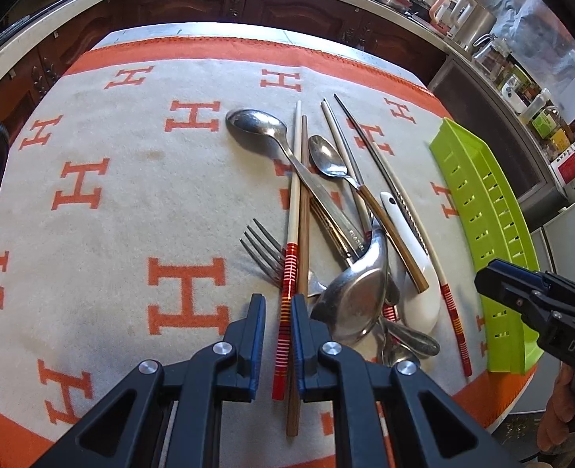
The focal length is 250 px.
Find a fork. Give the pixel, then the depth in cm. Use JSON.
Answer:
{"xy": [264, 250], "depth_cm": 15.7}

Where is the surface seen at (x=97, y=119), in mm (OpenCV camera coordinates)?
(-185, -114, 168)

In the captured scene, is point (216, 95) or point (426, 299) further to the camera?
point (216, 95)

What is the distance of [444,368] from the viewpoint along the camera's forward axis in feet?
0.500

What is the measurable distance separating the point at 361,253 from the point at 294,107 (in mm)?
169

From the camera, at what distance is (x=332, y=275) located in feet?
0.534

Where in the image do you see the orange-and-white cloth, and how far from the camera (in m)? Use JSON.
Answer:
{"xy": [99, 240], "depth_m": 0.129}

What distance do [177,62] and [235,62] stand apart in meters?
0.076

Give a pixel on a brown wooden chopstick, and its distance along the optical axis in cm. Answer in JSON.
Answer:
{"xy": [303, 208], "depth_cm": 17.2}

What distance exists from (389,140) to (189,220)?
23.5 cm

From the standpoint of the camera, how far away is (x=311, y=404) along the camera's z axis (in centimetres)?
12.2

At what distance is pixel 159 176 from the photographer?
160 mm

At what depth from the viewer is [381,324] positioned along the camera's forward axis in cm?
15.0

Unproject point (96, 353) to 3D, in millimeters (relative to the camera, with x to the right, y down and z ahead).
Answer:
(-112, 71, 100)

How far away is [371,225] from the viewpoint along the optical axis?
7.03 inches

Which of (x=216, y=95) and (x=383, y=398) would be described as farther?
(x=216, y=95)

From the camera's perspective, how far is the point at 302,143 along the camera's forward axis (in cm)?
20.4

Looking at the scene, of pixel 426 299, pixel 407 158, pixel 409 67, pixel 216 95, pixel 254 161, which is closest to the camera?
pixel 426 299

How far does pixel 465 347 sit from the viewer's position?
16.2cm

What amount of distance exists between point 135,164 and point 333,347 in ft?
0.599
